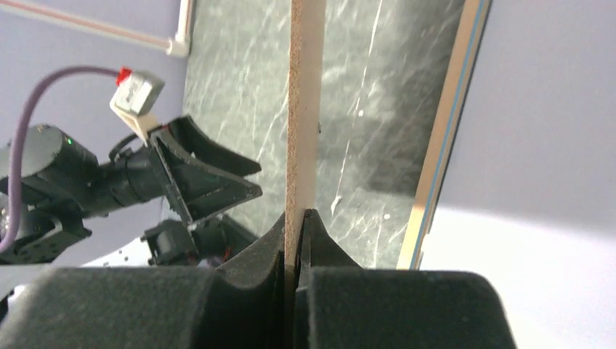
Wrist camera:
- Which is closer: the surface at (463, 233), the surface at (385, 43)?
- The surface at (463, 233) is closest.
- For this image, determine the depth of the surface at (108, 24). I need it in cm.
- Depth: 61.5 cm.
- Distance from camera: which is greater, the surface at (222, 78) or the surface at (177, 249)?
- the surface at (222, 78)
